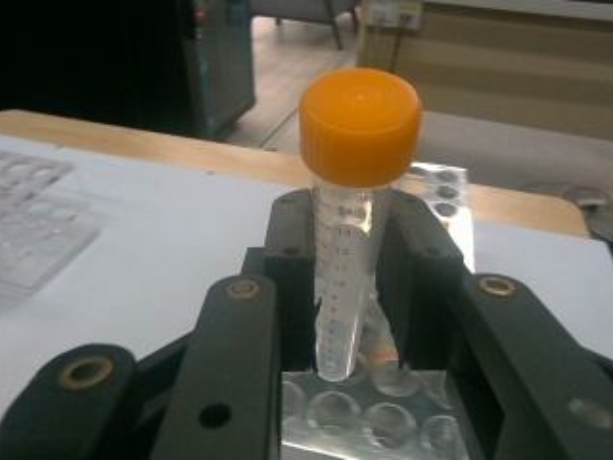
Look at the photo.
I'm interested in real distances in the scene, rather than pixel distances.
1. Tell me the distance between the spot at pixel column 297, row 48 and the spot at pixel column 280, row 140.
157.8 cm.
2. Can you see an orange cap?
Yes.
3. From the camera, how far is the spot at pixel column 0, row 288?
32.6 cm.
